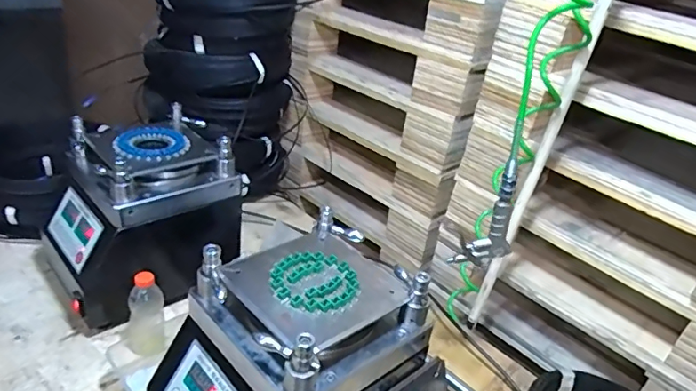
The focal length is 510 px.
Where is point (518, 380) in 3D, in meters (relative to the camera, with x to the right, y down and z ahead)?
(0.295, 0.320, 0.860)

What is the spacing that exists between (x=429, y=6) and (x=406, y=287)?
0.617 metres

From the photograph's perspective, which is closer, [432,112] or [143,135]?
[143,135]

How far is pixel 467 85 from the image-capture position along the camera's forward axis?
0.983 m

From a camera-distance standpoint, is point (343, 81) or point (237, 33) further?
point (343, 81)

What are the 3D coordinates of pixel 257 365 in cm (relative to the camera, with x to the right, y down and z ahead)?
(-9.5, 17.9, 52.5)

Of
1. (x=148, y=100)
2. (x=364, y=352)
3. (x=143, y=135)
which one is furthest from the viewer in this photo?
(x=148, y=100)

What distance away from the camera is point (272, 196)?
132.2cm

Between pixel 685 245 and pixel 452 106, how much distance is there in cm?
50.8

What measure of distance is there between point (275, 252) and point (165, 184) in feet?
0.968

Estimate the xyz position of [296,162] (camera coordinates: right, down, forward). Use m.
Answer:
(-0.145, -0.093, 1.430)

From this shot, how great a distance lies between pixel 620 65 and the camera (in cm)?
101.7

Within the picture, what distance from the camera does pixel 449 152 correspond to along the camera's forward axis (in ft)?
3.438

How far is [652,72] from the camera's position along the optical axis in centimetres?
99.8

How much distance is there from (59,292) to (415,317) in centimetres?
68.5

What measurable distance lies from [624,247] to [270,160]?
0.804m

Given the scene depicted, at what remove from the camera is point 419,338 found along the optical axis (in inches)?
23.97

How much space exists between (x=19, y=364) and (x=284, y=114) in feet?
2.666

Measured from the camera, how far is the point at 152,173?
812mm

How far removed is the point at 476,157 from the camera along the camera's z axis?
991mm

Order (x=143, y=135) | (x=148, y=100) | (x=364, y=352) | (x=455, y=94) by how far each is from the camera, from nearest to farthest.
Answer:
(x=364, y=352), (x=143, y=135), (x=455, y=94), (x=148, y=100)

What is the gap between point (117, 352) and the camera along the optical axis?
0.770 meters
